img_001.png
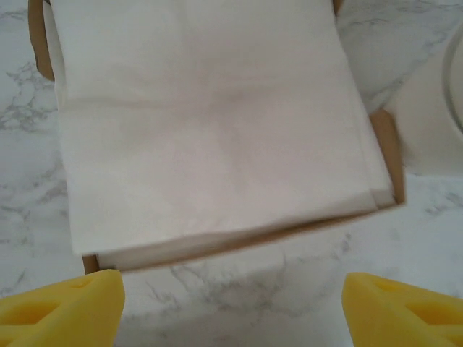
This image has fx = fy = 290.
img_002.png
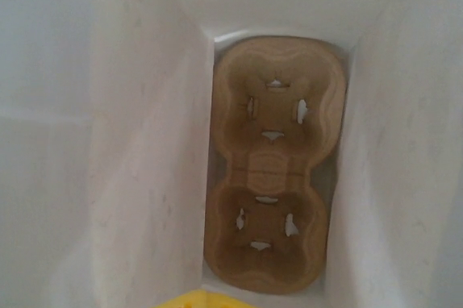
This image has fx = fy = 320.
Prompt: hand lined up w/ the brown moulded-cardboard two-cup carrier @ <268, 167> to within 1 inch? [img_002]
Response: nope

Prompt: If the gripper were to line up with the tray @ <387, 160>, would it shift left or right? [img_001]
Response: right

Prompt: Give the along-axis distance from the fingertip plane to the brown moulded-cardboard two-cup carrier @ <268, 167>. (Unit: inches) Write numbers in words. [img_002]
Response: seven inches

